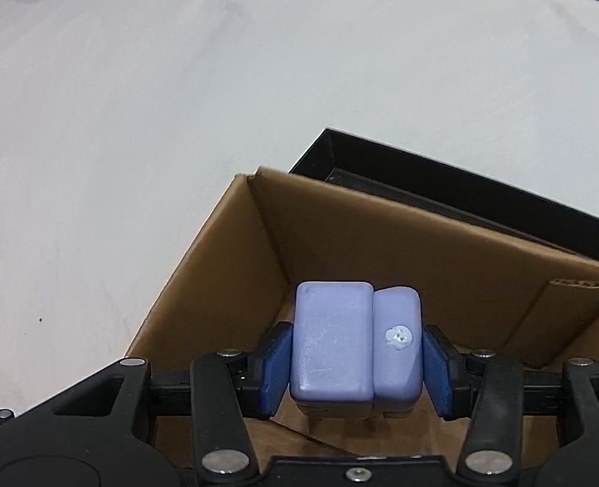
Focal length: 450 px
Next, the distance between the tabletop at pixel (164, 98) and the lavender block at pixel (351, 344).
366 mm
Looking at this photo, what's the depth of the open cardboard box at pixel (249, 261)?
198 mm
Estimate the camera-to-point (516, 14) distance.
418 mm
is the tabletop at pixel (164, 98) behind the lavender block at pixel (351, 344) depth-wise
yes
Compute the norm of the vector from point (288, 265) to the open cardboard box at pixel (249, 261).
23 mm
